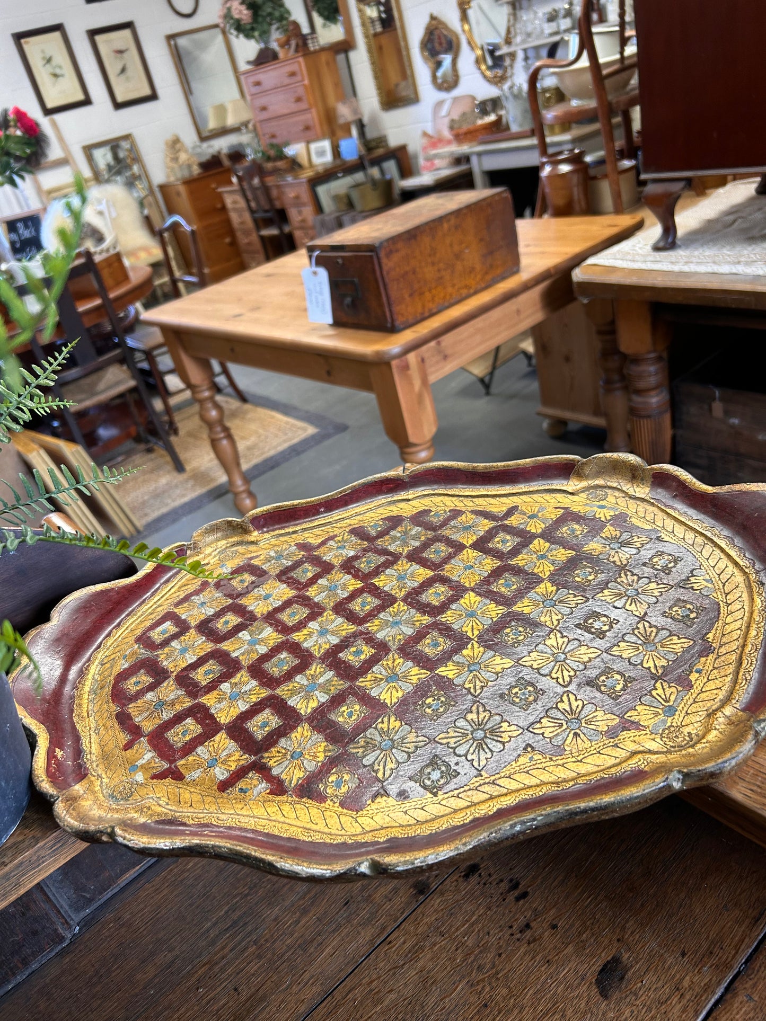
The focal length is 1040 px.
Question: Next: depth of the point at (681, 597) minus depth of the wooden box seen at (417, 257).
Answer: -1.7 feet.

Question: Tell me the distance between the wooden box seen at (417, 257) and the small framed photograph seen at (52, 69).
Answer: 13.1 feet.

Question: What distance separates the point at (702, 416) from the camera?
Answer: 5.6 feet.

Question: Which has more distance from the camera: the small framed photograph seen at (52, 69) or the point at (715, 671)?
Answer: The small framed photograph seen at (52, 69).

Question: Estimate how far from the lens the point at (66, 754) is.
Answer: 3.6 feet.

